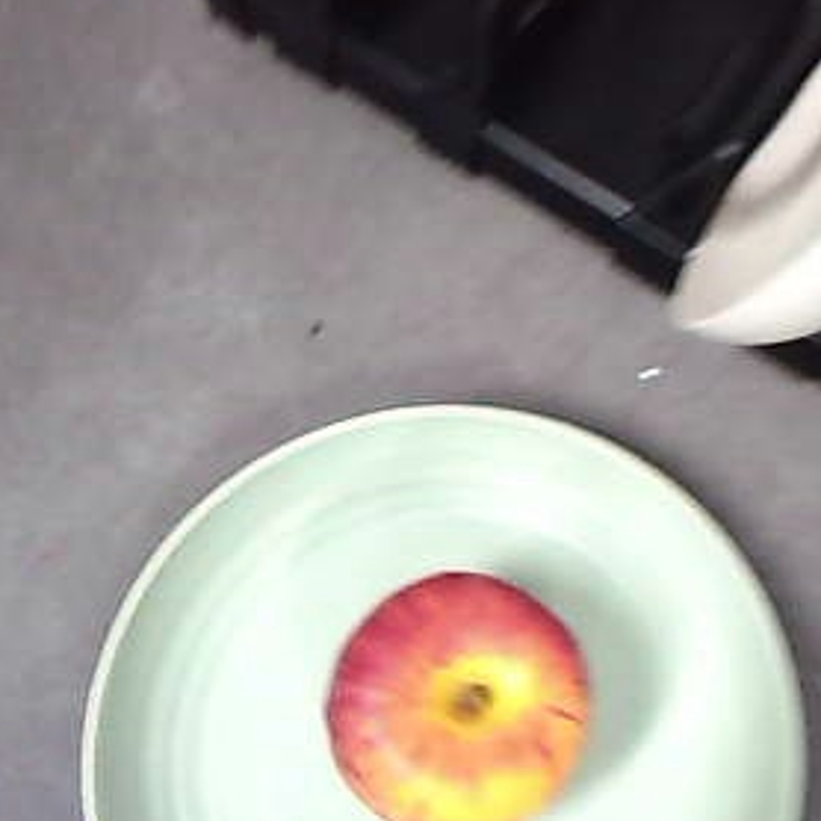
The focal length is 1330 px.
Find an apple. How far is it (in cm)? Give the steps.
Position in the image: (462, 683)
Edges: (364, 801), (550, 615)
Apparent size = √((550 − 364)² + (801 − 615)²) = 263 px
Physical size ≈ 6.6 cm
Distance from the camera = focal length × physical size ÷ apparent size = 1330 × 6.6 ÷ 263 = 33.4 cm
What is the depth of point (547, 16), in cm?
42.5
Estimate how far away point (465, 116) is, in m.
0.41
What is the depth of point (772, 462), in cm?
40.9
